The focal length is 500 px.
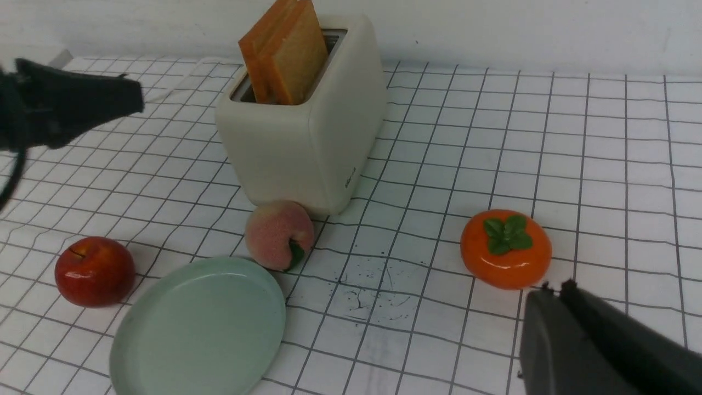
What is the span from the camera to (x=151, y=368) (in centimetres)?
52.1

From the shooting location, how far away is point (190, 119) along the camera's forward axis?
0.811 metres

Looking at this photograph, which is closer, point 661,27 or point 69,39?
point 661,27

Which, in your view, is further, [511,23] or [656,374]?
[511,23]

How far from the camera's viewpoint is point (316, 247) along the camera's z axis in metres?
0.591

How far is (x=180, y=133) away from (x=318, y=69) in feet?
1.104

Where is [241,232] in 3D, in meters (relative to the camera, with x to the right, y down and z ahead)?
(-0.151, 0.033, 0.628)

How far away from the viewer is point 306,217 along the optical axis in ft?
1.843

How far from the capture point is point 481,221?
0.499 metres

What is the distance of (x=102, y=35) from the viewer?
1023 millimetres

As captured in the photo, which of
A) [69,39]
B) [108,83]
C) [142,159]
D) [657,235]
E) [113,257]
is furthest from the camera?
[69,39]

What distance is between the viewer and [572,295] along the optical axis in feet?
0.337

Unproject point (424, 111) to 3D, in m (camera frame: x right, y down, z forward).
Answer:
(0.091, -0.139, 0.724)

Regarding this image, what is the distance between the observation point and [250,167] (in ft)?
1.849

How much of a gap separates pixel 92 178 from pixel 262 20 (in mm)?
406

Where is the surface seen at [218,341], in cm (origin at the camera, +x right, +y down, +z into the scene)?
(-15.1, 14.3, 52.7)

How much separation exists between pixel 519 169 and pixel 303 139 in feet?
0.907

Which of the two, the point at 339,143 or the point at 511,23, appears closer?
the point at 339,143

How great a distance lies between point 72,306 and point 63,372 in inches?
3.40

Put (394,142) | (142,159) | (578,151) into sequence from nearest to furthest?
(578,151)
(394,142)
(142,159)

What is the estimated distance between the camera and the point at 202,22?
90.8 cm

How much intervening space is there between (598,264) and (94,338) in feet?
1.806

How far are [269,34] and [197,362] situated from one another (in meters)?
0.346
